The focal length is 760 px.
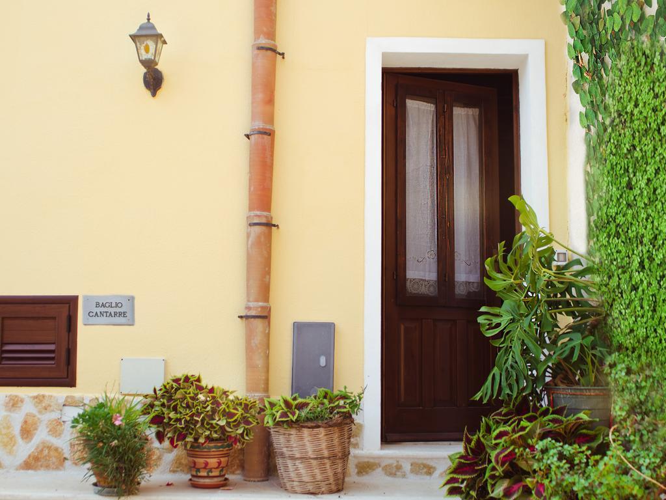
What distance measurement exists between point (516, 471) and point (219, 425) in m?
1.60

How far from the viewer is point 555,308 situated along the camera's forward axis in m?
4.35

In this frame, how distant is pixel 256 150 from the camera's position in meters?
4.69

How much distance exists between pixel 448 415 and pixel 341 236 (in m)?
1.47

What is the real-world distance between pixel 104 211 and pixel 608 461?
3.26 m

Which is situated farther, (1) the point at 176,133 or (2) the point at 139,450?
(1) the point at 176,133

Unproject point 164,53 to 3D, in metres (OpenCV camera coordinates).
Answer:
(-1.09, -1.27, 4.88)

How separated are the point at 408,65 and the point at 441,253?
1.29 meters

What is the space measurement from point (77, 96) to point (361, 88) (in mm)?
1834

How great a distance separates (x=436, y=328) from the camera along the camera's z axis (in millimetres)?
5219

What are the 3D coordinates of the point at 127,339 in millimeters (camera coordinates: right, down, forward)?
(-1279, 556, 4699)

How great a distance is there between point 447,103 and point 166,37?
1978mm

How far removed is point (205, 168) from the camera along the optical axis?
4820 millimetres

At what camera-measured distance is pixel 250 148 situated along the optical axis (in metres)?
4.74

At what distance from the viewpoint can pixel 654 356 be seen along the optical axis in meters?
3.53

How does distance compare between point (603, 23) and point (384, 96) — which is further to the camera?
point (384, 96)

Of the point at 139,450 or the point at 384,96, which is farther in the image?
the point at 384,96

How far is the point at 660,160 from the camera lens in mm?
3537

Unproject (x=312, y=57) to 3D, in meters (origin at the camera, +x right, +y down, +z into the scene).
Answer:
(-0.13, -1.24, 4.88)

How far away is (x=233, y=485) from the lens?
432cm

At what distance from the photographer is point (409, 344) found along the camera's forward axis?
516 cm
